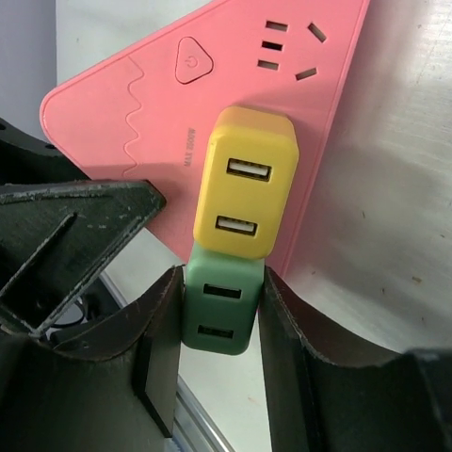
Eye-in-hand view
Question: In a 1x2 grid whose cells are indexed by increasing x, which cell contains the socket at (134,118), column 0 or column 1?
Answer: column 0

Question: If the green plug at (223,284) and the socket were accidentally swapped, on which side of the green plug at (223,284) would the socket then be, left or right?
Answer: right

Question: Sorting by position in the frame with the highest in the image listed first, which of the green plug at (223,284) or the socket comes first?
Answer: the socket

